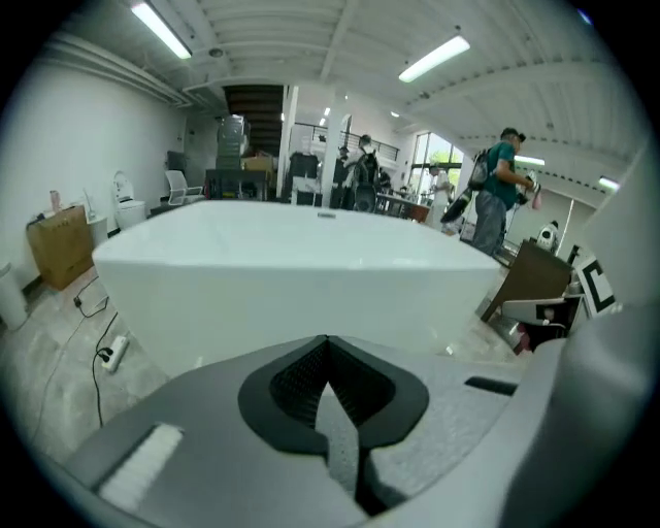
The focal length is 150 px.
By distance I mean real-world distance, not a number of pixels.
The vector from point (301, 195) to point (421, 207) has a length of 2.79m.
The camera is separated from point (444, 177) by 2.33m.
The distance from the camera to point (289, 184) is 2.91m.
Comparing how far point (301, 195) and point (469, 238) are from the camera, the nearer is point (301, 195).
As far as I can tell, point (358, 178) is 2.02m from the camera.
